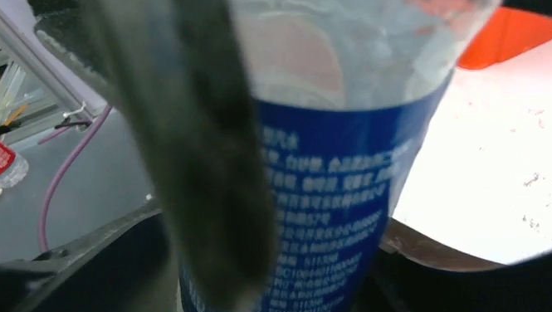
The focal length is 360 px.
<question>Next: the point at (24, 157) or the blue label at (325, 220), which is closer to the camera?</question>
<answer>blue label at (325, 220)</answer>
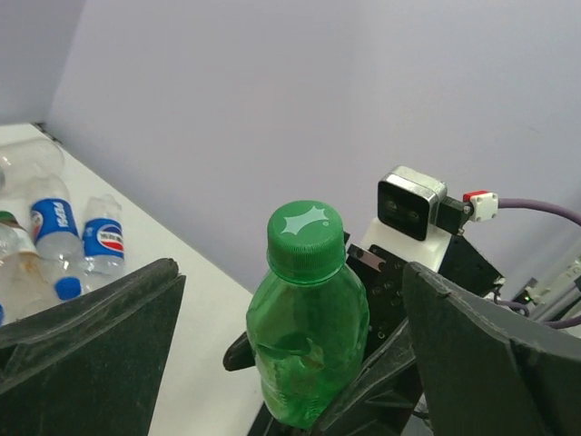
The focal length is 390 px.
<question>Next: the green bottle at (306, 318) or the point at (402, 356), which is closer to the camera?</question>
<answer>green bottle at (306, 318)</answer>
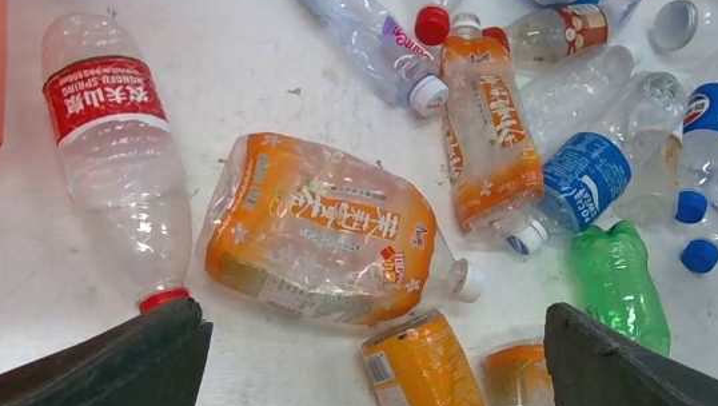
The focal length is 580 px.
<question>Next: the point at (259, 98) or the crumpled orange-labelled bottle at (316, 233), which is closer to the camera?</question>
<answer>crumpled orange-labelled bottle at (316, 233)</answer>
